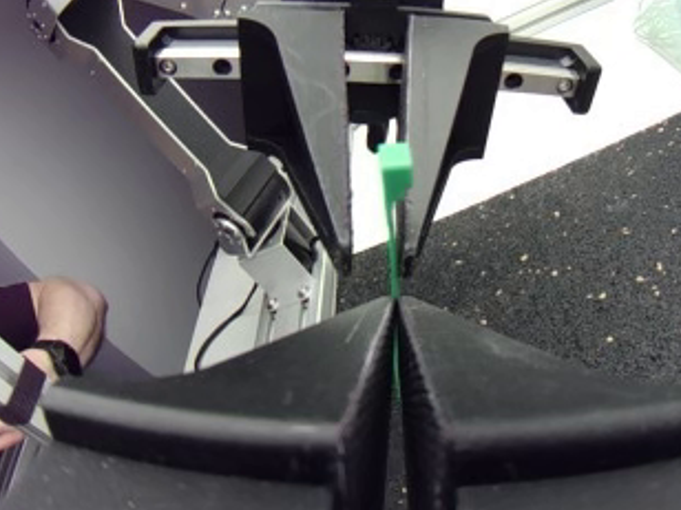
distance camera the spot at pixel <144, 493>
About 41 mm.
What's the depth of the spot at pixel <71, 259> in this frame?
About 1411 mm.
When you look at this picture and think about how far things are from the camera, which would you say is nearer, the spot at pixel <454, 5> or the spot at pixel <91, 175>?
The spot at pixel <454, 5>.
Which one is deeper in the image, the spot at pixel <7, 65> or the spot at pixel <301, 316>?
The spot at pixel <7, 65>.
